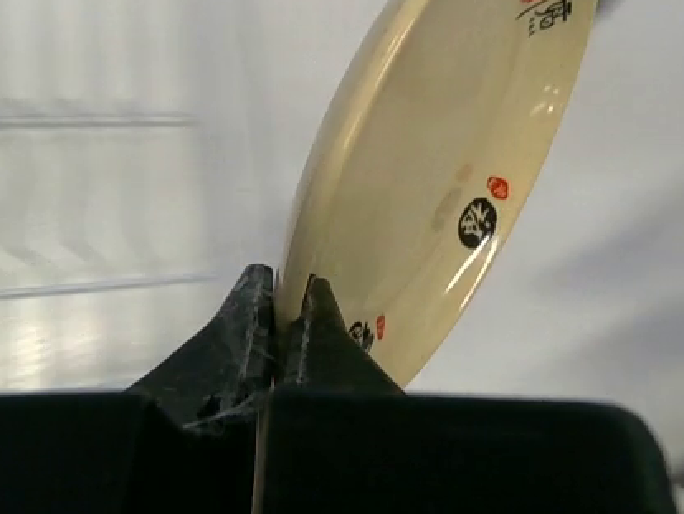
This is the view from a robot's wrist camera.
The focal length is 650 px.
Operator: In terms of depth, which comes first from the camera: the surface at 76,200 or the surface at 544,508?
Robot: the surface at 544,508
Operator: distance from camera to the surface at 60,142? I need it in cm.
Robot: 40.9 cm
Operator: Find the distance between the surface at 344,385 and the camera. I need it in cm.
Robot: 8.4 cm
